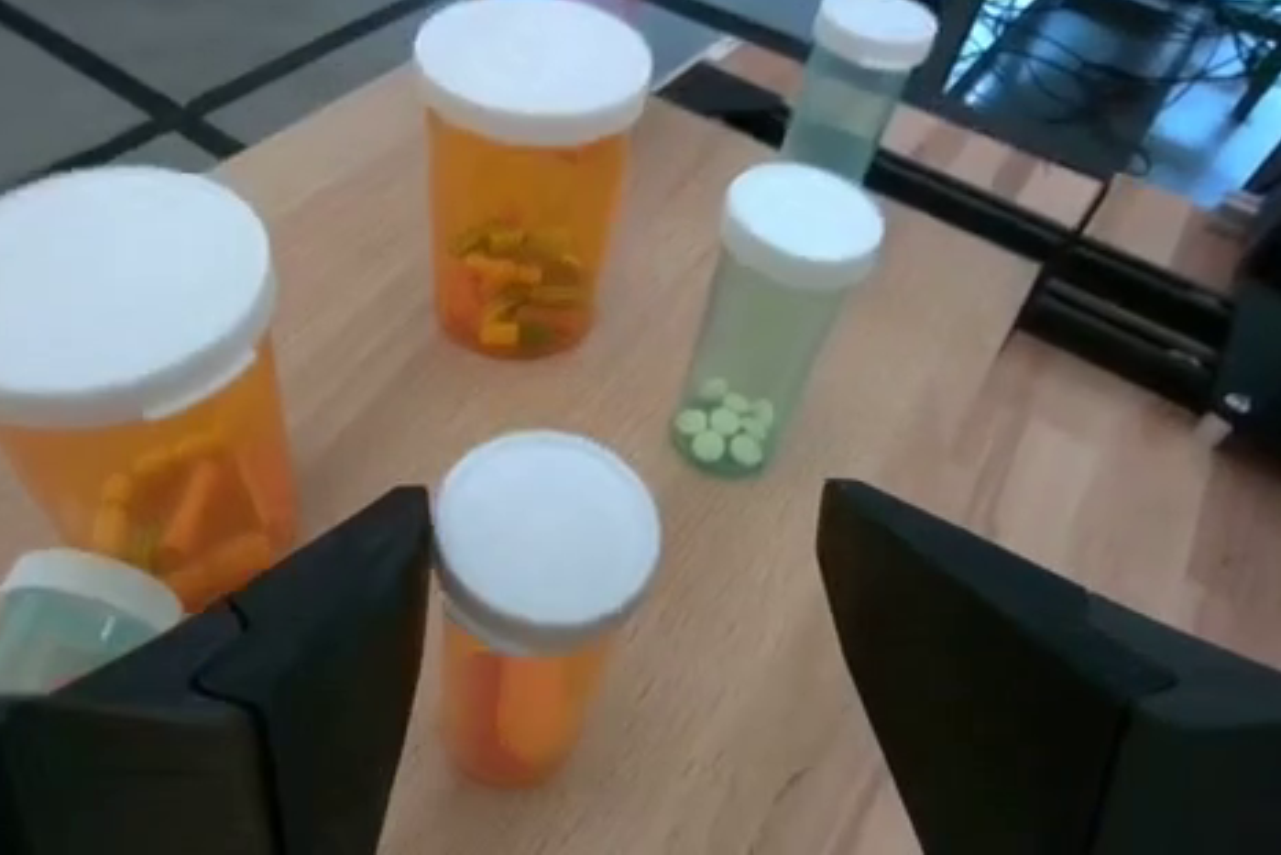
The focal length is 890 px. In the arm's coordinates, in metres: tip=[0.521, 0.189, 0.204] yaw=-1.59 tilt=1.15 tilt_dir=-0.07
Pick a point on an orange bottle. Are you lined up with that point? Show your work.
Orange bottle: at (542, 595)
Spot straight below the gripper: (624, 524)
Gap right in the picture ≈ -0.011 m
Gap up in the picture ≈ -0.013 m
Picture right, in the arm's axes = (cos(yaw), sin(yaw)) = (cos(-1.59), sin(-1.59)) = (-0.019, -1.000)
Picture up, in the arm's axes = (-sin(yaw), cos(yaw)) = (1.000, -0.019)
Move = gap right * picture right + gap up * picture up = -0.011 * (-0.019, -1.000) + (-0.013) * (1.000, -0.019) = (-0.013, 0.011) m
Target = tip + move = (0.521, 0.189) + (-0.013, 0.011) = (0.508, 0.200) m
Length of the move = sqrt((-0.013)^2 + 0.011^2) = 0.017 m
Lined up (within 0.02 m)? 0.017 < 0.02, so yes
